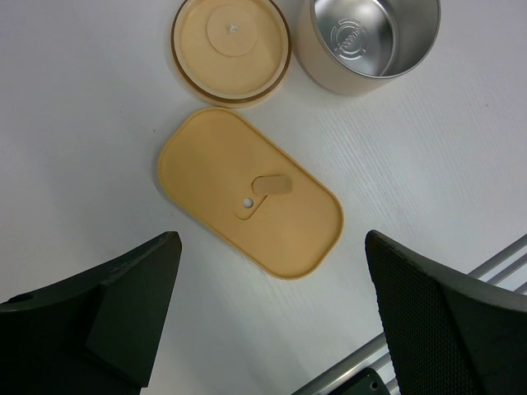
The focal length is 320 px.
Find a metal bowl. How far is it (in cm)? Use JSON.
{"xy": [356, 44], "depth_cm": 32.4}
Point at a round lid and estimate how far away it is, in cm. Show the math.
Location: (231, 44)
Edges: (174, 53), (290, 53)
Size in pixels = 290 - 174 = 116 px
Actual size ≈ 10.7 cm
Depth = focal length * actual size / size in pixels = 320 * 10.7 / 116 = 29.5 cm
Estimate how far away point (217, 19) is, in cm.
29.5
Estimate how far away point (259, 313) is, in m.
0.322
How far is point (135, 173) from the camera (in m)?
0.298
